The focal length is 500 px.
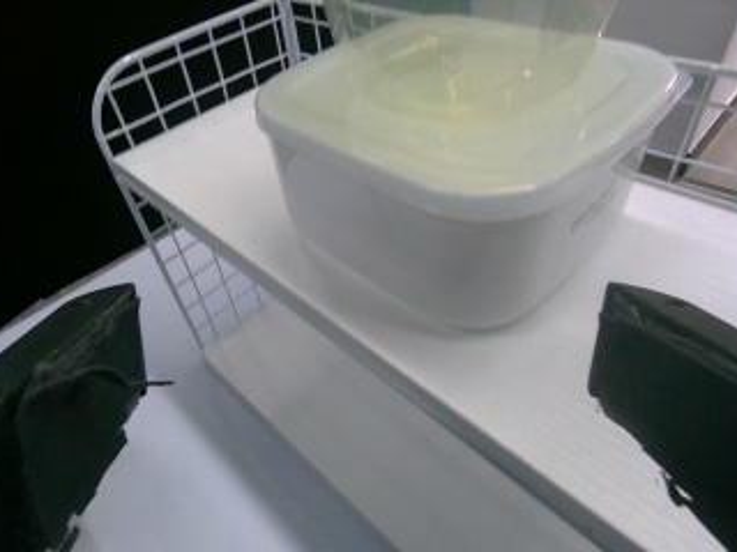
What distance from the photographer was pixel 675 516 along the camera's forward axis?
0.435 feet

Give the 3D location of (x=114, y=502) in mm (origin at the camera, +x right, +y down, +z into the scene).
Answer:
(-184, 165, 346)

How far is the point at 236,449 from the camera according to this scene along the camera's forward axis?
1.214 feet

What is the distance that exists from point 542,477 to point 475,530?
193 millimetres

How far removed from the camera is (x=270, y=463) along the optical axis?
1.183ft

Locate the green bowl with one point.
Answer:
(480,12)

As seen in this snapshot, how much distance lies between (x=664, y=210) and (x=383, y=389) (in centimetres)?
22.7

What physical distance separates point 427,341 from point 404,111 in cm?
7.8

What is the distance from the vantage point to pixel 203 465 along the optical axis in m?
0.362

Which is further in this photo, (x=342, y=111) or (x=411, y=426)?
(x=411, y=426)

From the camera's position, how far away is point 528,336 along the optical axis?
175 millimetres

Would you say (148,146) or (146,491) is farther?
(146,491)

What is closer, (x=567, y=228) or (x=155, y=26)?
(x=567, y=228)

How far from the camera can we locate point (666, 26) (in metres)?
1.450

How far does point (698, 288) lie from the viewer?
0.613 ft

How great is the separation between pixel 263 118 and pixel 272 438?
270mm

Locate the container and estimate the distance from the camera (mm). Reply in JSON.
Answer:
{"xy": [459, 182], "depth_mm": 135}

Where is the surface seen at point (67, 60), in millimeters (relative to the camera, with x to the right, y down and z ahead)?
(-507, -364, 797)

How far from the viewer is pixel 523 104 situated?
15.9cm
